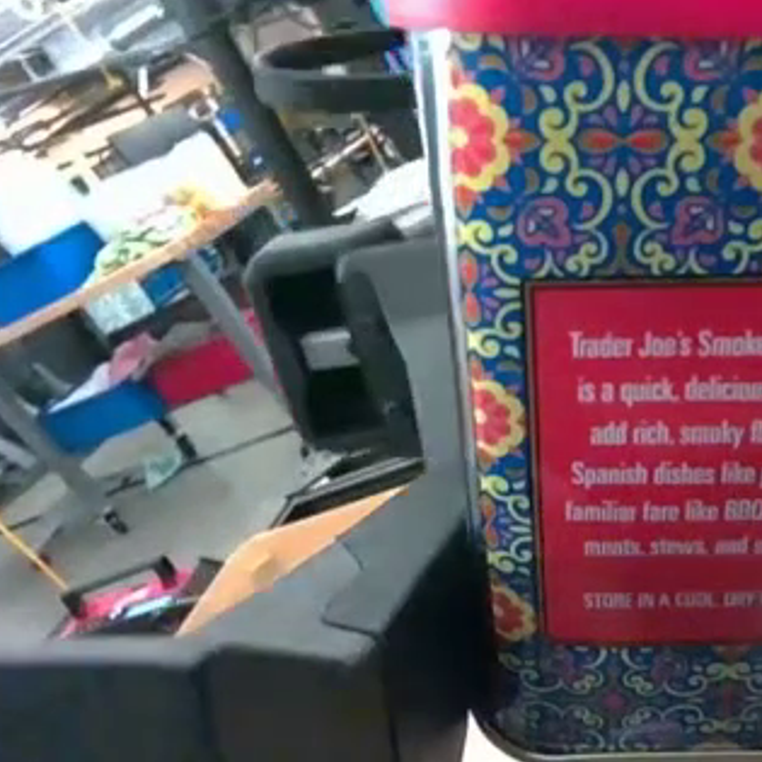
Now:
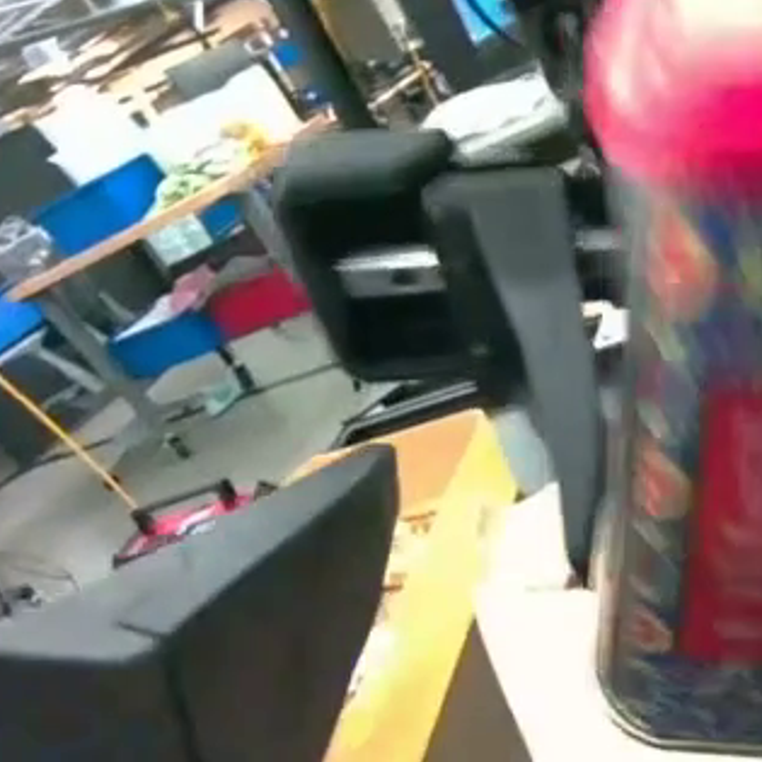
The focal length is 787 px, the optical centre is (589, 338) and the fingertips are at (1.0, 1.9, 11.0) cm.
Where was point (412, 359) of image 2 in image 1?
[362, 430]
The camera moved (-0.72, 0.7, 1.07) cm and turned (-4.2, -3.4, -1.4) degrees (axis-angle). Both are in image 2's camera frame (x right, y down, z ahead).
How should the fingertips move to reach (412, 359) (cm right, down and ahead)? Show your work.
Same point in image 1: (362, 430)
Lens distortion: small
Corrected for the turn = (362, 430) rotated by (4.2, 3.4, 1.4) degrees = (411, 366)
Disparity in y = 366 − 359 = 7 px, too small to triangulate
Depth by eye ≈ 19.3 cm
Right of the camera = (x − centre x) × depth / focal length = (412 − 589) × 19.3 / 787 = -4.3 cm
Down from the camera = (y − centre y) × depth / focal length = (359 − 338) × 19.3 / 787 = 0.5 cm
Offset = (right, down, depth) − fingertips = (-4.3, 0.5, 19.3) − (1.0, 1.9, 11.0) = (-5.3, -1.4, 8.3) cm
Between the fingers? no
